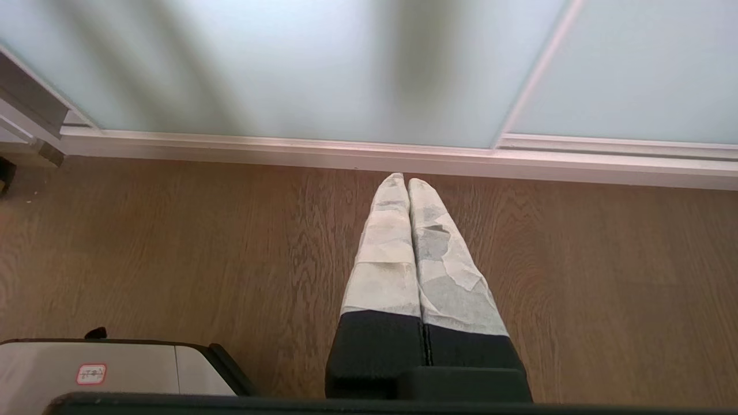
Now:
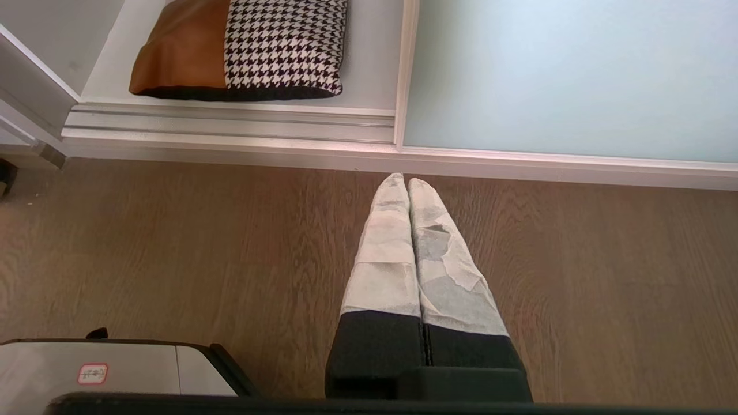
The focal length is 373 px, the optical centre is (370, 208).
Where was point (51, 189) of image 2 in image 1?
[49, 188]
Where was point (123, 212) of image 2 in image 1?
[122, 211]
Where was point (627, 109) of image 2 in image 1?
[627, 108]
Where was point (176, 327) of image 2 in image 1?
[175, 326]
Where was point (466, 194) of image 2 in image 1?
[466, 193]
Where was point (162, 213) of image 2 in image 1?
[162, 212]
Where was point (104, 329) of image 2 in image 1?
[102, 329]
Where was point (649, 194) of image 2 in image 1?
[649, 193]
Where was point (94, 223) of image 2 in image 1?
[93, 222]
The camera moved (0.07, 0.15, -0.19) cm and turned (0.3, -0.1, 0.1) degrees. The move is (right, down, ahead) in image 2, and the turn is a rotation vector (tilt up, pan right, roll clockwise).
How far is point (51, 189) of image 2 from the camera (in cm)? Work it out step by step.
In image 1: (49, 188)
Lens distortion: small
Without the rotation = (49, 188) rotated by (-0.3, 0.1, -0.1) degrees = (50, 191)
Parallax in y = 191 - 189 = 2 px, too small to triangulate
Depth by eye: about 79.1 cm
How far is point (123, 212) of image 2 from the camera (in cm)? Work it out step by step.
In image 1: (122, 211)
Lens distortion: small
Without the rotation = (122, 211) rotated by (-0.3, 0.1, -0.1) degrees = (123, 213)
Parallax in y = 213 - 212 = 1 px, too small to triangulate
Depth by eye: about 77.5 cm
